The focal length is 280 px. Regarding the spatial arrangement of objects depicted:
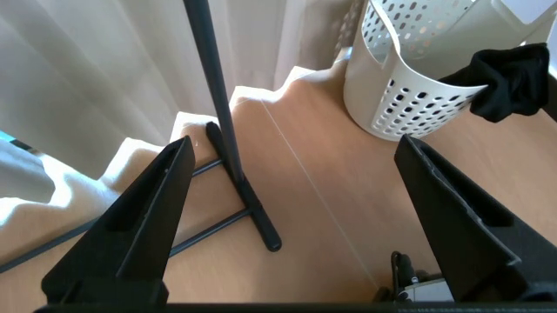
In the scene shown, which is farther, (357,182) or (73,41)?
(357,182)

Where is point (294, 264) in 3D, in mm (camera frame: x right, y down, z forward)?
(50, 275, 721)

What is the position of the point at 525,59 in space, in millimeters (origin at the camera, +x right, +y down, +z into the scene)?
(524, -202, 591)

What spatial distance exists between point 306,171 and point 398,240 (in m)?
0.305

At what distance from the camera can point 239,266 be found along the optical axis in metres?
0.716

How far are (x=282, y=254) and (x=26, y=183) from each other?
24.64 inches

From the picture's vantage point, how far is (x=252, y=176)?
0.812 meters

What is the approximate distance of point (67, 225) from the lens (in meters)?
0.740

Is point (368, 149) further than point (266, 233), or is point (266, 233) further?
point (368, 149)

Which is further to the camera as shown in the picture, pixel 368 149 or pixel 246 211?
pixel 368 149

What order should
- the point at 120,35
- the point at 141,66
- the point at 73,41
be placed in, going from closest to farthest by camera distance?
the point at 73,41
the point at 120,35
the point at 141,66

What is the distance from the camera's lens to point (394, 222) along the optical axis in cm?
77.4

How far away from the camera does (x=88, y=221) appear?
748 millimetres

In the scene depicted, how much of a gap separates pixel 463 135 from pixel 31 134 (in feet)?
3.637

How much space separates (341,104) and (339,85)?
7.3 cm

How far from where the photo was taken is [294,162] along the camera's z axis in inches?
32.84

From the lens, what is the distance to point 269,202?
78.4 centimetres

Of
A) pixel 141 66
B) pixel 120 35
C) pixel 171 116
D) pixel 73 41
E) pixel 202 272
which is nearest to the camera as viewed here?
pixel 73 41

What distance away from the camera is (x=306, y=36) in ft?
2.634

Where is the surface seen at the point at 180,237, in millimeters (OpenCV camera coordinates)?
(-245, 212, 739)

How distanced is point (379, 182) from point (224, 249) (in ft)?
1.533

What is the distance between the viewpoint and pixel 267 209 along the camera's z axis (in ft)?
2.544

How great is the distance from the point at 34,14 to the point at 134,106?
0.243 m
